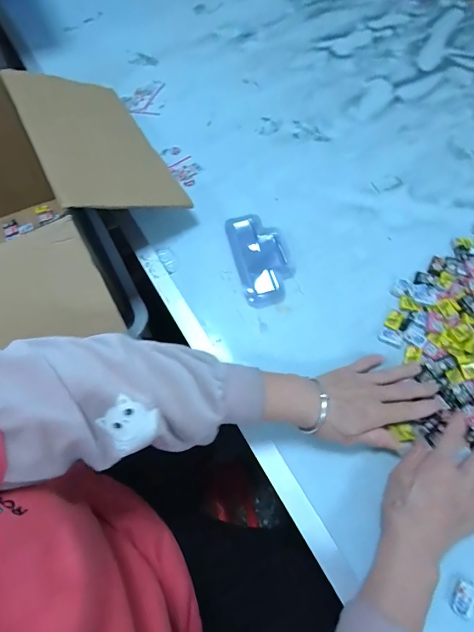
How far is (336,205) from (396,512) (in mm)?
410

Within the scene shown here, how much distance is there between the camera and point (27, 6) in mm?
808

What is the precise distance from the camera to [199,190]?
568 millimetres

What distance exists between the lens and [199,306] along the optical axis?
480mm

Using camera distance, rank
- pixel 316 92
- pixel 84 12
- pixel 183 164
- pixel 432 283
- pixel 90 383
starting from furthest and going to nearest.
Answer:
pixel 84 12 → pixel 316 92 → pixel 183 164 → pixel 432 283 → pixel 90 383

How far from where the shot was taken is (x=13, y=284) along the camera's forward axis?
0.391 metres

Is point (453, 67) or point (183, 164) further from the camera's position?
point (453, 67)

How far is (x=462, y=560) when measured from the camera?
1.153 feet

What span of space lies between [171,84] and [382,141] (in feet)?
1.309

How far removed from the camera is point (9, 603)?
187 mm

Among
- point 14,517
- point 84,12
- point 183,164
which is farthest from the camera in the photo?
point 84,12

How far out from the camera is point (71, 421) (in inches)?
9.58

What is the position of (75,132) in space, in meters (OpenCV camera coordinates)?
(-0.222, -0.252, 0.497)

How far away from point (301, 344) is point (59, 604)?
0.332 meters

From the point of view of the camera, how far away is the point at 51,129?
1.555 ft

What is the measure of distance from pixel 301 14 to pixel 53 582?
1014mm

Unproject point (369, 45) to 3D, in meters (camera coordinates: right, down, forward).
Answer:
(0.266, -0.545, 0.727)

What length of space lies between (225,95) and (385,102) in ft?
0.940

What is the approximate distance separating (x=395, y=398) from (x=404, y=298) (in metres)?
0.140

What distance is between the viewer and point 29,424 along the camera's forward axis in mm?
219

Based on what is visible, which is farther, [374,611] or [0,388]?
[374,611]

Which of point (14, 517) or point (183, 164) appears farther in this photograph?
point (183, 164)

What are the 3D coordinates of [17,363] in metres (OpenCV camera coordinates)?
(-0.148, 0.032, 0.243)
